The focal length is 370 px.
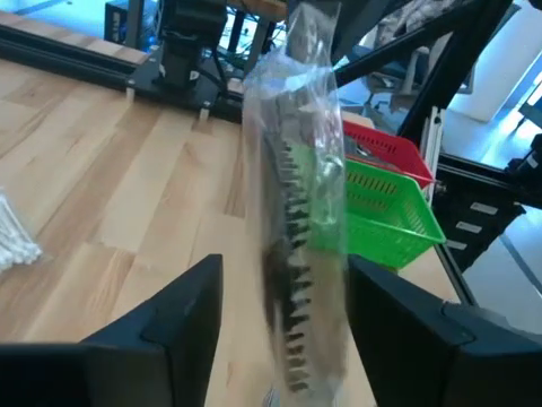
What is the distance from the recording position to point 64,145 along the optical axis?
38.6 cm

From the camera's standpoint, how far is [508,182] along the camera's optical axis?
63.4cm

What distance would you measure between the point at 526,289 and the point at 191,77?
2.156 m

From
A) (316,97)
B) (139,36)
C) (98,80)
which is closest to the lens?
(316,97)

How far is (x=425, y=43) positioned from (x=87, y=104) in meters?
0.449

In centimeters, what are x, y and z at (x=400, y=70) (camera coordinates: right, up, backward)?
(96.1, 99.1, -277.4)

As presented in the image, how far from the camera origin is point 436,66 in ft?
1.685

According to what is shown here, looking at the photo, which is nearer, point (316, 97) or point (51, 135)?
point (316, 97)

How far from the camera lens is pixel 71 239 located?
11.47 inches

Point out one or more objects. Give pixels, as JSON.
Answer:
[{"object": "clear-wrapped black comb packet", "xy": [295, 215]}]

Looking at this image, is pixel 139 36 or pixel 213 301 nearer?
pixel 213 301

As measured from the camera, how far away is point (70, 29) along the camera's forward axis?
65.6 cm

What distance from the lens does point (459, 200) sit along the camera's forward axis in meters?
0.616

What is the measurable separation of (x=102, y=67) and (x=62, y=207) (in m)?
0.307

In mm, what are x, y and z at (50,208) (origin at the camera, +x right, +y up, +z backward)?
(-193, -4, -309)

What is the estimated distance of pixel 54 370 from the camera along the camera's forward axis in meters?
0.033

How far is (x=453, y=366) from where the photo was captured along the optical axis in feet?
0.193

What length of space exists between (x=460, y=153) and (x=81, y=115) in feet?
10.834
